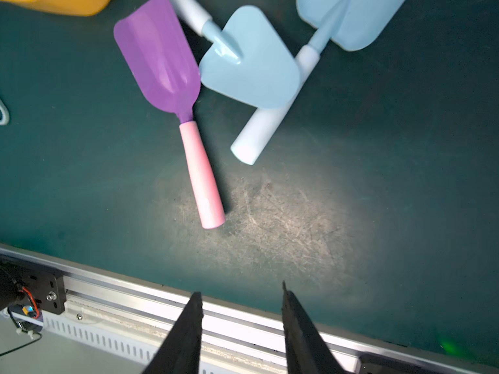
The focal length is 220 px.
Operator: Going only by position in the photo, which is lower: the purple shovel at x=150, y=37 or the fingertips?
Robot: The fingertips.
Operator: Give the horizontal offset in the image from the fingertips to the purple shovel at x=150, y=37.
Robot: Left by 8.2 cm.
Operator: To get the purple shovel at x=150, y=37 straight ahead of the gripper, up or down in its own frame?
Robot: Up.
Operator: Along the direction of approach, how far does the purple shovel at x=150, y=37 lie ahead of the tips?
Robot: 17.2 cm.
